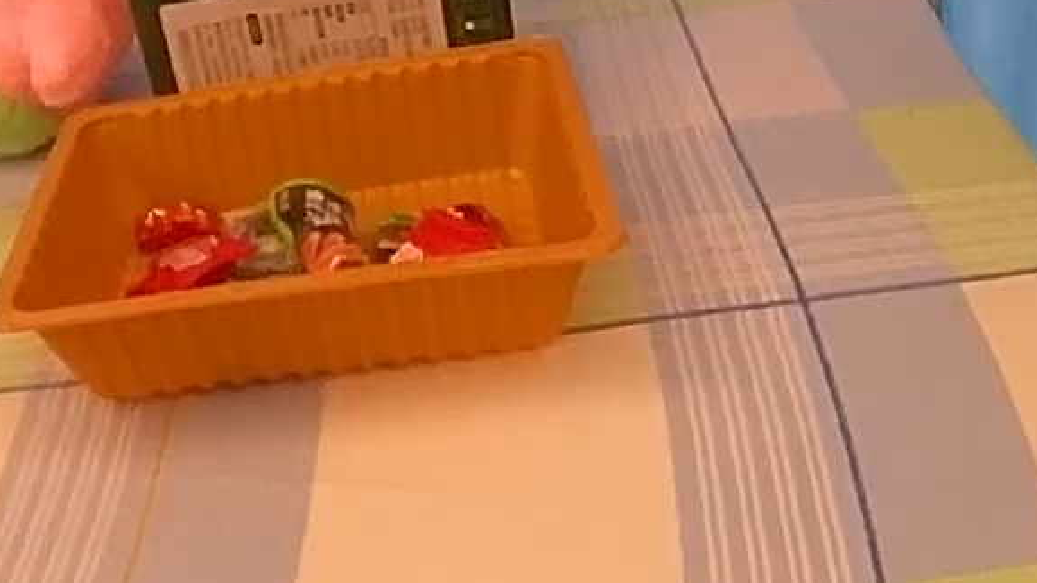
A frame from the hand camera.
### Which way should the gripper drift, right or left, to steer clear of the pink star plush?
right

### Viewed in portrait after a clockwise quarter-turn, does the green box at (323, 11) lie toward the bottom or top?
top

